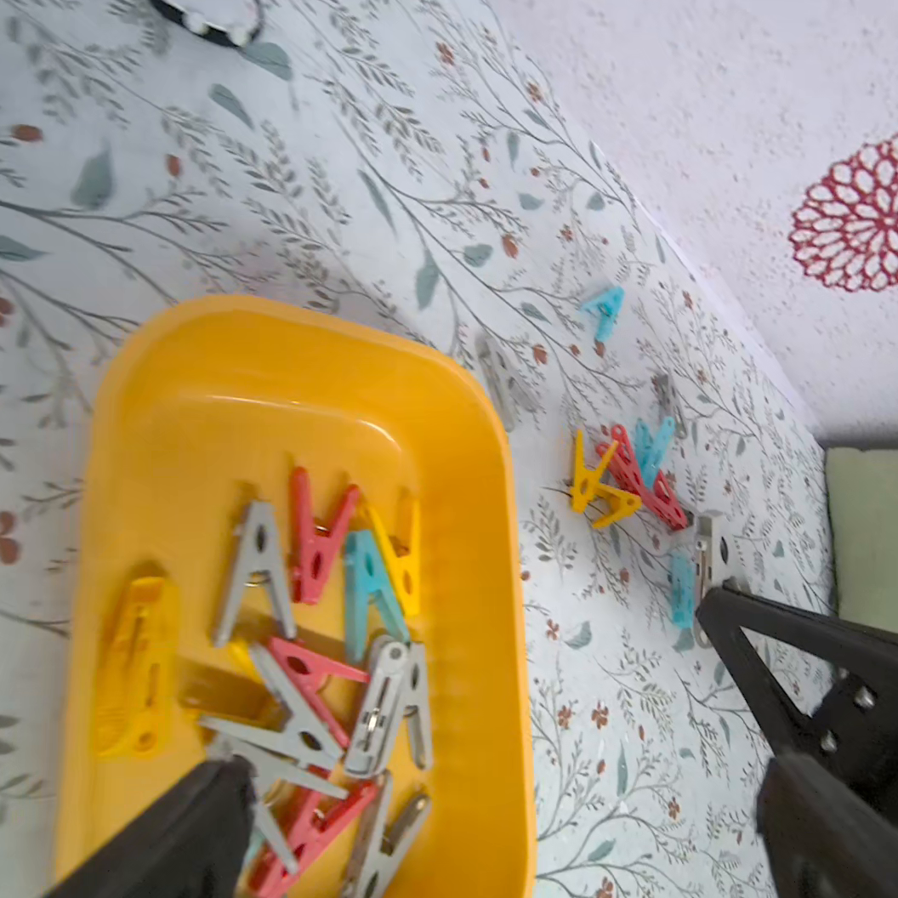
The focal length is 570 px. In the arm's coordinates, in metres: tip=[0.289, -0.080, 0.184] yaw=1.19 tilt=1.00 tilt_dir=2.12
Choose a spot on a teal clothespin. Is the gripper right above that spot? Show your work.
Teal clothespin: at (369, 586)
Spot straight below the gripper: (204, 704)
Offset right in the image ~ 0.063 m
Offset up in the image ~ 0.045 m
Image right, in the arm's axes = (cos(yaw), sin(yaw)) = (cos(1.19), sin(1.19)) = (0.372, 0.928)
Image up, in the arm's axes = (-sin(yaw), cos(yaw)) = (-0.928, 0.372)
Move = offset right * image right + offset up * image up = 0.063 * (0.372, 0.928) + 0.045 * (-0.928, 0.372) = (-0.018, 0.075) m
New position = tip + move = (0.289, -0.080) + (-0.018, 0.075) = (0.271, -0.005) m
Length of the move = sqrt((-0.018)**2 + 0.075**2) = 0.077 m
Lined up (within 0.02 m)? 0.077 >= 0.02, so no
